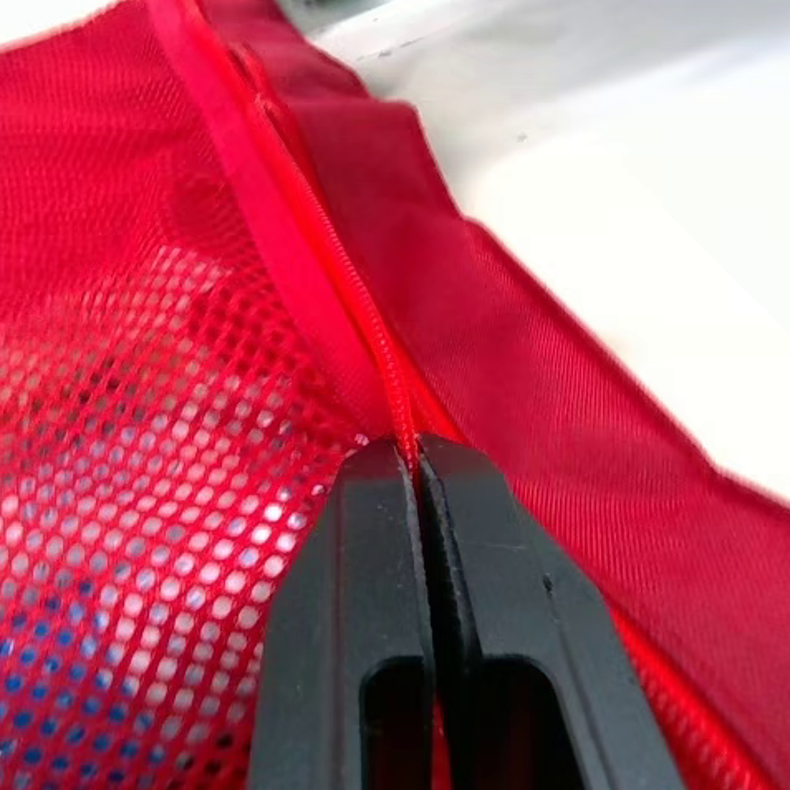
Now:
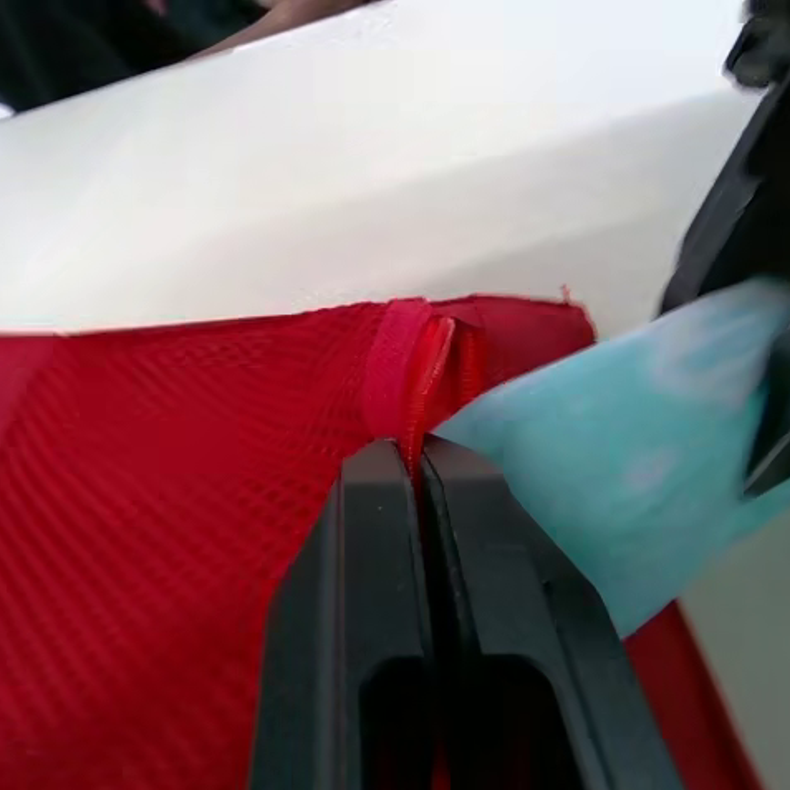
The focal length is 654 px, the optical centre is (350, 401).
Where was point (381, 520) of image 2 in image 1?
on the gripper
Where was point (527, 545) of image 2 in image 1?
on the gripper
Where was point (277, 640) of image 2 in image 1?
on the gripper
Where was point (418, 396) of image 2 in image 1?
moved
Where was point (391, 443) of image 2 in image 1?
on the gripper
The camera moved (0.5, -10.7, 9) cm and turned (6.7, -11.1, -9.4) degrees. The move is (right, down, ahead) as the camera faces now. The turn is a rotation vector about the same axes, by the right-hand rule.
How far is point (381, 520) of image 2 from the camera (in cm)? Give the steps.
Same point in image 1: it moves with the camera, so can't triangulate
Estimated depth ≈ 7.0 cm
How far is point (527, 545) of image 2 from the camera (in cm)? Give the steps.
Same point in image 1: it moves with the camera, so can't triangulate
Estimated depth ≈ 6.7 cm
